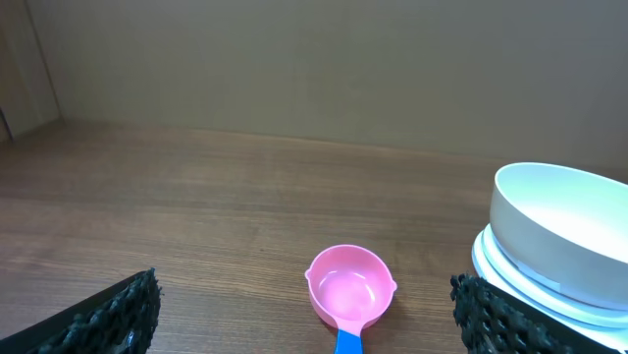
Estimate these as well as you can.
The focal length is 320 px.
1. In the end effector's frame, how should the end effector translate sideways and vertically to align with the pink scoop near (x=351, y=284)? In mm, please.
36 to the right / 153 down
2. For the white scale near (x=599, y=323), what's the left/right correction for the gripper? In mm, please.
237 to the right
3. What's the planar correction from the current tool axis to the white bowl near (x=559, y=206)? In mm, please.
276 to the right / 112 down
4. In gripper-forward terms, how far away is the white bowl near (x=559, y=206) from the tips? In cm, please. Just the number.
23.4
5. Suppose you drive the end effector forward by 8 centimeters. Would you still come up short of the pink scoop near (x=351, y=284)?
Yes
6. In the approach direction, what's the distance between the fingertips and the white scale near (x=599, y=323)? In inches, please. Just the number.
4.4
